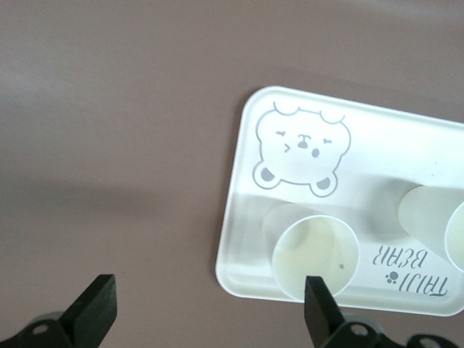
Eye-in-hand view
- tray pixel: (240, 210)
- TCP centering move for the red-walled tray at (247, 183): no red-walled tray visible
